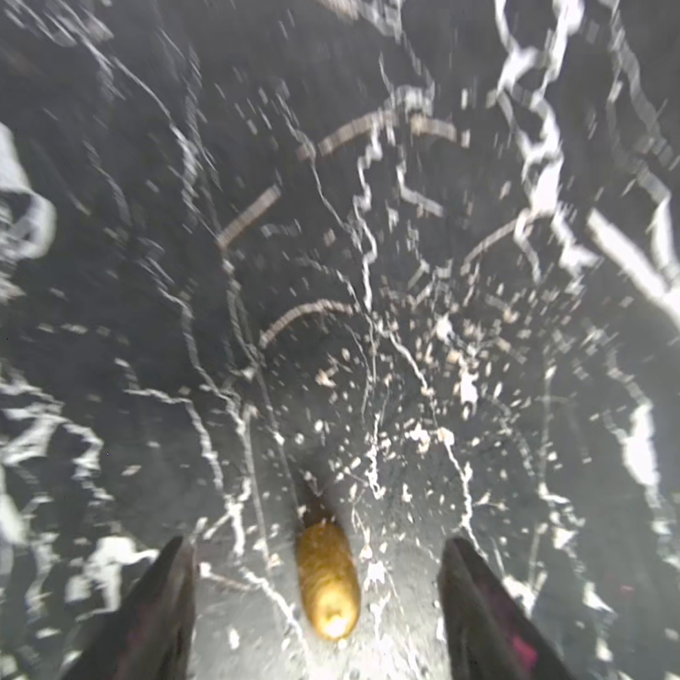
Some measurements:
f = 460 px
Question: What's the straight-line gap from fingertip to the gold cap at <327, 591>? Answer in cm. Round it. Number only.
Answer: 4

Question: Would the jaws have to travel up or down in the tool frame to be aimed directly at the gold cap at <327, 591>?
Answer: down

